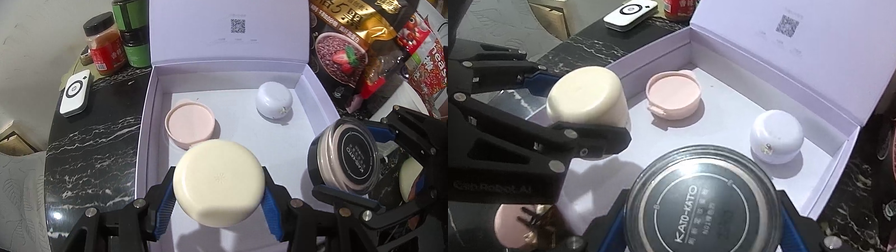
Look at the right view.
which nearer the black KATO-KATO lid seen at (703,232) vs the white round case seen at (777,136): the black KATO-KATO lid
camera range to the cream round case seen at (587,100): 13.3 cm
required jaw opening for the white round case seen at (777,136): 4.8 cm
range to the pink round case seen at (674,94): 25.5 cm
the pink round case seen at (674,94) to the black KATO-KATO lid seen at (703,232) straight line: 18.4 cm
true width of the pink round case seen at (674,94): 5.7 cm
